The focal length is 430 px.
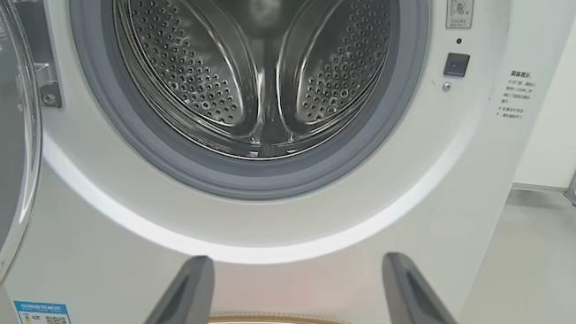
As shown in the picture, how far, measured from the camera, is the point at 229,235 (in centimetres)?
46.2

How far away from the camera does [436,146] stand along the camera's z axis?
0.42 metres

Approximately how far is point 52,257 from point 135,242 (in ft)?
0.31

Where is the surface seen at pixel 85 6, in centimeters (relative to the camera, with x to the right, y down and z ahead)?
(-16.9, -12.8, 36.2)

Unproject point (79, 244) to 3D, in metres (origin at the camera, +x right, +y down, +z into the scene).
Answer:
(-0.218, 0.088, 0.440)

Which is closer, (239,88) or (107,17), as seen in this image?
(107,17)

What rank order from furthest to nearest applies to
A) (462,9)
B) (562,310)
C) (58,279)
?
(562,310) → (58,279) → (462,9)

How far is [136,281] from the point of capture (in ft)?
1.52

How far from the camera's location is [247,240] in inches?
18.31

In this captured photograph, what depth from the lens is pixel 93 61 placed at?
381mm

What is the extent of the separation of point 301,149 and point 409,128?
0.11m

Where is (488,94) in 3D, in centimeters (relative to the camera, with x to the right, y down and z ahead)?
(18.0, -5.9, 38.8)

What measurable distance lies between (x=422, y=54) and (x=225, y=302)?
0.33 meters

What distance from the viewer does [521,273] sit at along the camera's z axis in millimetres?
855

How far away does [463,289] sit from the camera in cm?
48.9

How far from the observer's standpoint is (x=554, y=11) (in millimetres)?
358

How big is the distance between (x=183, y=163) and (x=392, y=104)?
211 millimetres

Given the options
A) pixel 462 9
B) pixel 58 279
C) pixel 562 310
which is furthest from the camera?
pixel 562 310

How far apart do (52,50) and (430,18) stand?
1.072ft

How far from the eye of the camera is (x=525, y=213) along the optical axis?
107.3 centimetres

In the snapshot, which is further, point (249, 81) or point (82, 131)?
point (249, 81)

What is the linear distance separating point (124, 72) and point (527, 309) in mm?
770

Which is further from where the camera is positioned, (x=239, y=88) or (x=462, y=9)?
(x=239, y=88)
